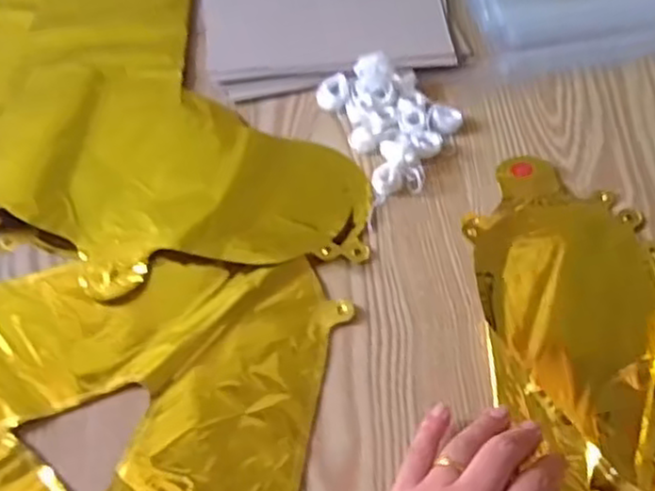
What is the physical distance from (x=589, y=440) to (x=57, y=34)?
0.499m

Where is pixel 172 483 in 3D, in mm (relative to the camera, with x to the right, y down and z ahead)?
(-83, 129, 383)

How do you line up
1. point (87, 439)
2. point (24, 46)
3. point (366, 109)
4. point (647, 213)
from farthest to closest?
1. point (24, 46)
2. point (366, 109)
3. point (647, 213)
4. point (87, 439)

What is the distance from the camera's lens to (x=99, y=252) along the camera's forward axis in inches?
18.58

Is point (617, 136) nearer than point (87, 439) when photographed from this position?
No

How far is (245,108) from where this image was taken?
0.552 meters

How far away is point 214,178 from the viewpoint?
1.669 feet

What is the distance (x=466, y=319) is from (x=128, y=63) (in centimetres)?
33.6

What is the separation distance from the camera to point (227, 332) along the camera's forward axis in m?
0.440

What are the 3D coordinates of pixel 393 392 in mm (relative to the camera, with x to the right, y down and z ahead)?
(39, 86, 410)

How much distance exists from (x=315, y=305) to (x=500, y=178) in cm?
16.4

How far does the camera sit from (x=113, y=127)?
0.537 m

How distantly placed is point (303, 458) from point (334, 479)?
21 mm

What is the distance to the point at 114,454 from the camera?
1.307 feet

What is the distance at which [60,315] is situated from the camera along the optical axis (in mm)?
452

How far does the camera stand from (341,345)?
428 mm

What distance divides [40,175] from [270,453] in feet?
0.843

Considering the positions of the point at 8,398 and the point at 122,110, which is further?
the point at 122,110

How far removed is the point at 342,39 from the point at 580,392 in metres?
0.342

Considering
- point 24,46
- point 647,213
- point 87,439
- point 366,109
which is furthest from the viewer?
point 24,46

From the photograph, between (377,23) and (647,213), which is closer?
(647,213)

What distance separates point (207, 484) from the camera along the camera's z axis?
383mm

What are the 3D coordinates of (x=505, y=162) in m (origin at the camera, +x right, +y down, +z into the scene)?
(0.128, -0.059, 0.504)
